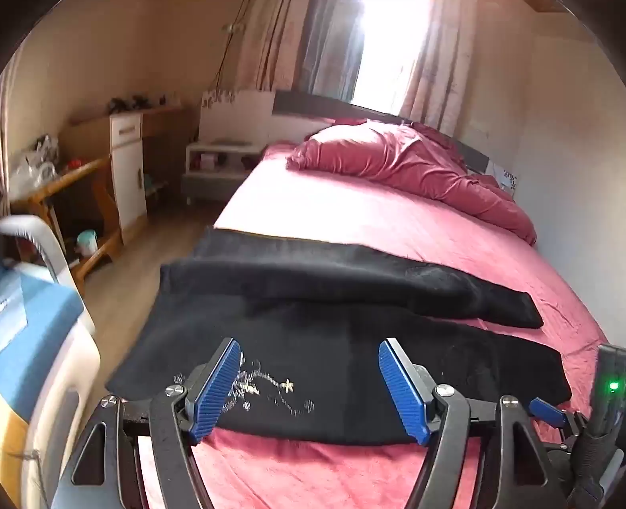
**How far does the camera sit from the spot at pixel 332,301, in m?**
0.356 meters from the camera.

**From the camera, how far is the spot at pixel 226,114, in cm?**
Depth: 153.8 centimeters.

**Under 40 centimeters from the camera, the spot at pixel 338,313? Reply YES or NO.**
YES

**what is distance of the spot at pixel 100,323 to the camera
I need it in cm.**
The camera is 68.7 centimeters from the spot at pixel 100,323.

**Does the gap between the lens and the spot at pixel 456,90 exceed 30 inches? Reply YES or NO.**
YES

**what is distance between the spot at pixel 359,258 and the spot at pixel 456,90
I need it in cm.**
Roughly 204.1 centimeters.

